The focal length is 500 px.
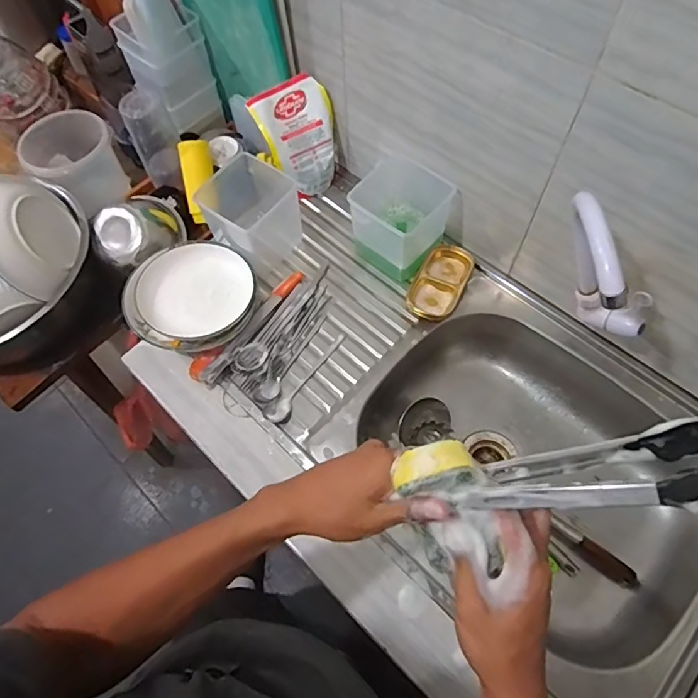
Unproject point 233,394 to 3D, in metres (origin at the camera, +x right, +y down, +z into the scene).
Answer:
(-0.191, 0.075, 0.819)

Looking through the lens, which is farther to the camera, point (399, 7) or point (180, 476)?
point (180, 476)

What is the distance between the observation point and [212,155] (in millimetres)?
963

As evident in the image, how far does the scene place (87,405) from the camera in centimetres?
164.6

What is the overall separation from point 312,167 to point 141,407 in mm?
651

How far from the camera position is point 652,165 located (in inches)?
22.79

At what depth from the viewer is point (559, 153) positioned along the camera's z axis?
64.2 cm

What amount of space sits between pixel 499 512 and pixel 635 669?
1.464ft

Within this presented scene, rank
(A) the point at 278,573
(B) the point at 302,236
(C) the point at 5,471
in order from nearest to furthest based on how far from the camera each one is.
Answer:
(B) the point at 302,236, (A) the point at 278,573, (C) the point at 5,471

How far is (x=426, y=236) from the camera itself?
84.0 cm

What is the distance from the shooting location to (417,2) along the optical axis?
2.092 ft

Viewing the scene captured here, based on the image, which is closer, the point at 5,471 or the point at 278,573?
the point at 278,573

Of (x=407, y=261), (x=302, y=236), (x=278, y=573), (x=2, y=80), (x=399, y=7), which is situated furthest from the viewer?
(x=278, y=573)

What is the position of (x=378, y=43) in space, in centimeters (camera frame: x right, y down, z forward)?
(4.3, -46.1, 73.5)

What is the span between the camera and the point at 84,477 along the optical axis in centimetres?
155.9

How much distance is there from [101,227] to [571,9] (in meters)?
0.78

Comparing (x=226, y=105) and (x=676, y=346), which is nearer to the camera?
(x=676, y=346)

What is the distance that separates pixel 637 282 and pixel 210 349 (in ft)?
2.15

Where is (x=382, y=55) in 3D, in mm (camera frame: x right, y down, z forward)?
(50, -445, 741)

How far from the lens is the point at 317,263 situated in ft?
3.04

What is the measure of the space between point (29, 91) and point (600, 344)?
1268mm

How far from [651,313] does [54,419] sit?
5.686ft

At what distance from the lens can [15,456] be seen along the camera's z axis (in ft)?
5.33
